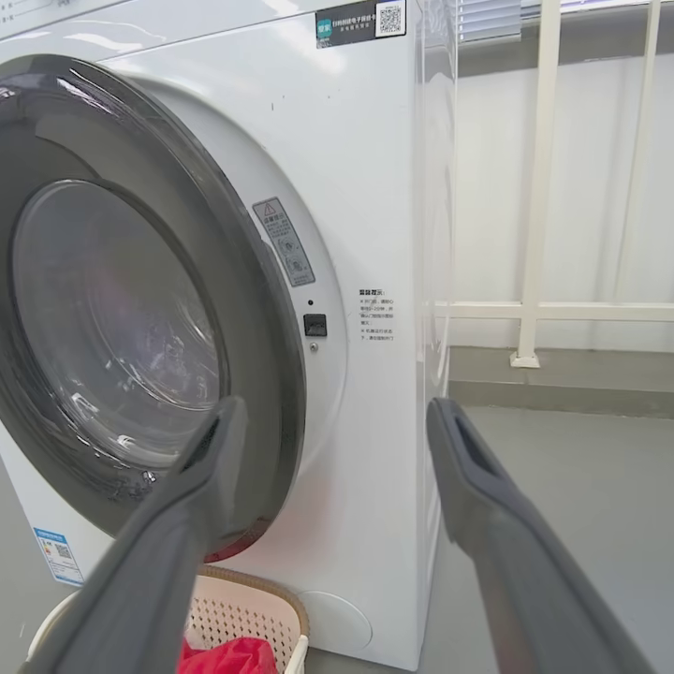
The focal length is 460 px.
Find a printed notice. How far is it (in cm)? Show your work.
Position in the image: (377, 305)
Endpoints: (376, 288), (376, 341)
Apparent size = 341 - 288 = 53 px
Physical size: about 4.6 cm
Depth = focal length * physical size / apparent size = 460 * 4.6 / 53 = 39.9 cm
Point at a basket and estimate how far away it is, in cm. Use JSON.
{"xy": [243, 607], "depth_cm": 59.4}
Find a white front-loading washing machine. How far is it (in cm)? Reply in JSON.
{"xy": [173, 157], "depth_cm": 33.7}
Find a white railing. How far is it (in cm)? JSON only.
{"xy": [531, 310], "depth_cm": 123.4}
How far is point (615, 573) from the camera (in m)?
0.714
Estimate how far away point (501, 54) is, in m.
1.118
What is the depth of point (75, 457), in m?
0.561
